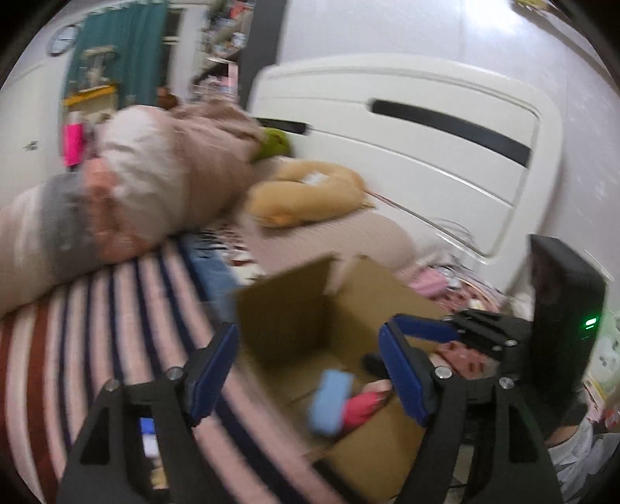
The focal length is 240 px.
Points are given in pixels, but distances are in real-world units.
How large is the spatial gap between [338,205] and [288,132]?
65.5 cm

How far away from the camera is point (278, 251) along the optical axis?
48.3 cm

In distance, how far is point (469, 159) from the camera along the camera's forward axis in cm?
47.5

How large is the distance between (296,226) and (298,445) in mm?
423

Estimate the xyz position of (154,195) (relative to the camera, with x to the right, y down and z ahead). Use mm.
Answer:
(-334, -144, 417)

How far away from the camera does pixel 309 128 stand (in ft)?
2.88

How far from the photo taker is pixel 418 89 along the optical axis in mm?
513

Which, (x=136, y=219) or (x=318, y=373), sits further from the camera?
(x=136, y=219)

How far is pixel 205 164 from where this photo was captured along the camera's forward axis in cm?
48.8

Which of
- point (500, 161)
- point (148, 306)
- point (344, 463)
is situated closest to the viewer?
point (344, 463)

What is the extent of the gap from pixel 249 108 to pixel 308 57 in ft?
1.58

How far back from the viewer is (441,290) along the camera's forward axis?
0.46m

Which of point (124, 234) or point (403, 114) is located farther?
point (403, 114)

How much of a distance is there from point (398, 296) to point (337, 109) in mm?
788

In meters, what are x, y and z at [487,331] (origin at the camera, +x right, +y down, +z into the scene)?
(0.145, 0.056, 0.147)

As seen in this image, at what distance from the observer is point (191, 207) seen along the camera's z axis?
0.53 m

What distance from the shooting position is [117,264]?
1.492ft
